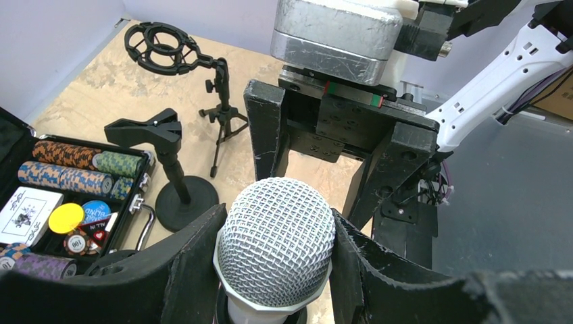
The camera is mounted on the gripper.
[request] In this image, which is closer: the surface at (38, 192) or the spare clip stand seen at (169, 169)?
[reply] the spare clip stand seen at (169, 169)
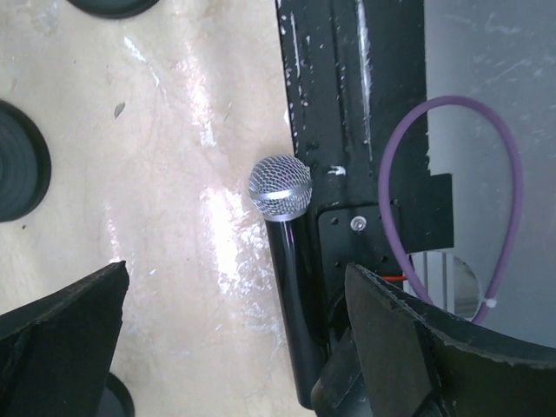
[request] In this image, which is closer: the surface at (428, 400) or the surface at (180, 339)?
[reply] the surface at (428, 400)
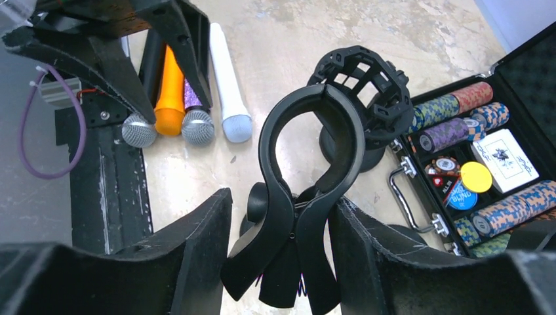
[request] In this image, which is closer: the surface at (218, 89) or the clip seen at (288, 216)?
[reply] the clip seen at (288, 216)
